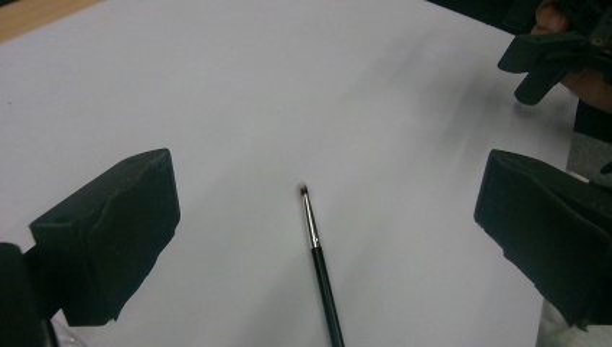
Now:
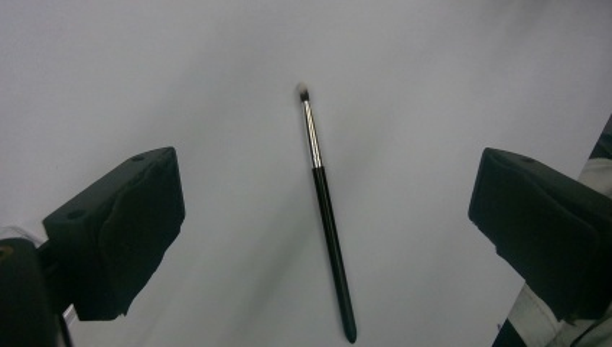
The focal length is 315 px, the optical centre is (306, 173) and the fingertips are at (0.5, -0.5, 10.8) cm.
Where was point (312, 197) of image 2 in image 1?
[311, 275]
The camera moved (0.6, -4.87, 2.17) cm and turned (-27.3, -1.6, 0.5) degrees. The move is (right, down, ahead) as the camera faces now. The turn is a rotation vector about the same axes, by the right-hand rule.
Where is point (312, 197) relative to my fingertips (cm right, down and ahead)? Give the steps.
Match in image 1: (311, 275)
Lens distortion: small
With the camera's turn undone = (311, 275) rotated by (27.3, 1.6, -0.5) degrees = (320, 121)
Disparity in y = 121 − 197 = -76 px
Pixels from centre = 121 − 173 = -52 px
Depth = (focal length × move down − pixels from centre × move ahead) ÷ disparity = (315 × (-4.87) − (-52) × 2.17) ÷ (-76) = (-1534.05 − (-112.84)) ÷ (-76) = -1421.21 ÷ (-76) = 18.7 cm
Right of the camera = (x − centre x) × depth ÷ focal length = (312 − 306) × 18.7 ÷ 315 = 0.4 cm
Down from the camera = (y − centre y) × depth ÷ focal length = (197 − 173) × 18.7 ÷ 315 = 1.4 cm
From the fingertips = (right, down, depth) − fingertips = (0.4, 1.4, 18.7) − (0.5, -0.5, 10.8) = (-0.1, 1.9, 7.9) cm
Between the fingers? no
